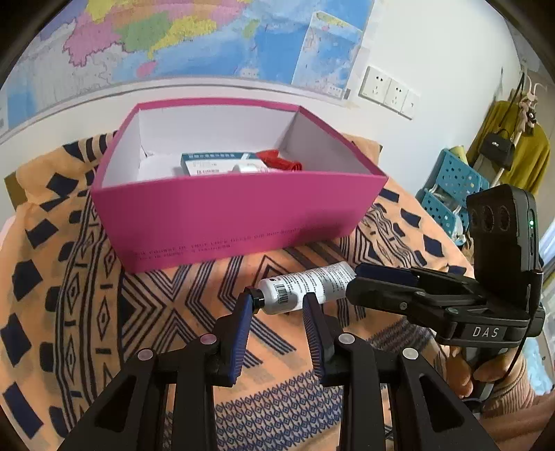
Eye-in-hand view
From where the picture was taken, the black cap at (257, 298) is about 125 millimetres away.
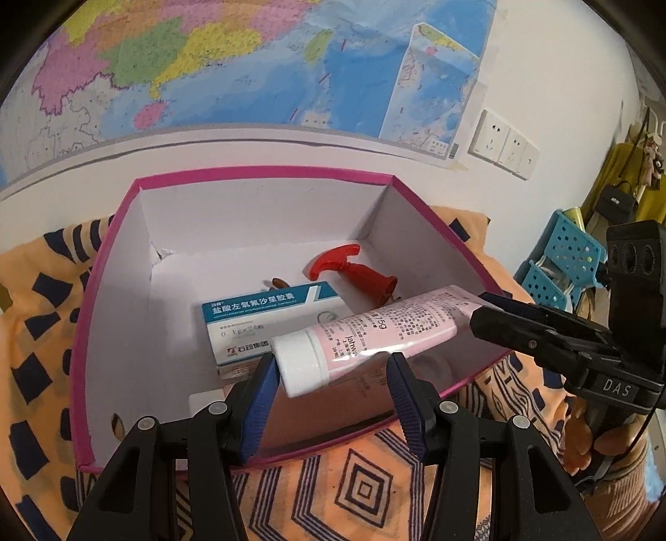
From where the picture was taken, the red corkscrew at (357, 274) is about 281 millimetres away.
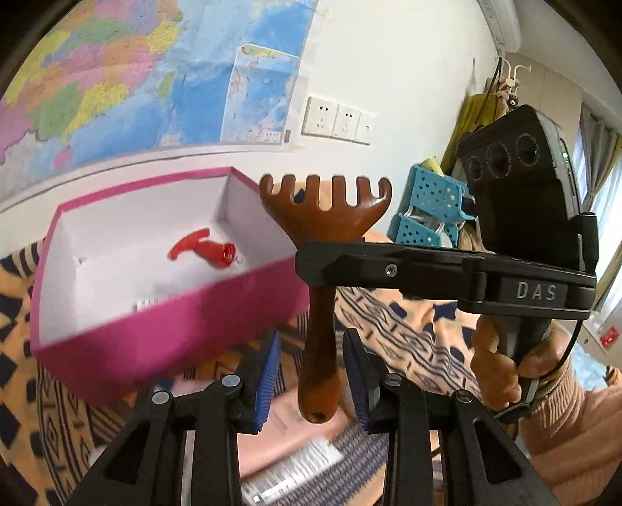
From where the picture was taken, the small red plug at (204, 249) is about 320 millimetres away.
